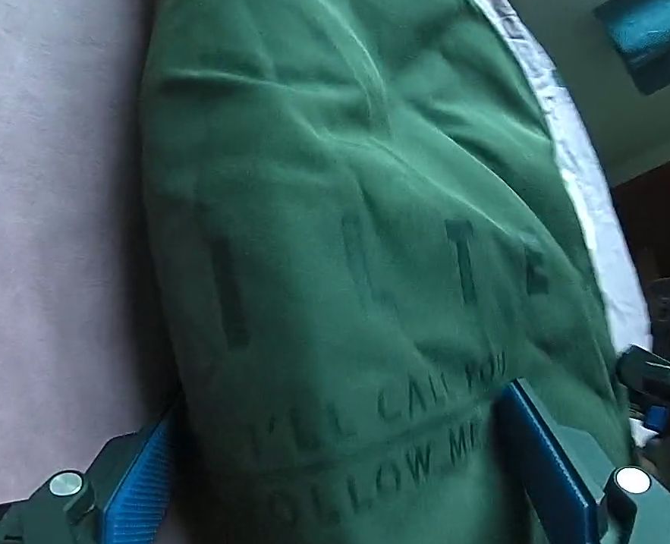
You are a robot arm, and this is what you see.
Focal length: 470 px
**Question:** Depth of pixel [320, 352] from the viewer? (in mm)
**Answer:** 87

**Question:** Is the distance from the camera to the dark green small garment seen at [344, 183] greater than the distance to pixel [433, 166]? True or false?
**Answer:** false

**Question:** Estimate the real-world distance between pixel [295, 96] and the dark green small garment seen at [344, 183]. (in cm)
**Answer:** 2.4

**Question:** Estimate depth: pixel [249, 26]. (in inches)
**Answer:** 4.1

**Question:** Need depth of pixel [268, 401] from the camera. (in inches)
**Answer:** 3.4

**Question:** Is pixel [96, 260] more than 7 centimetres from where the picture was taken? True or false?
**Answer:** true

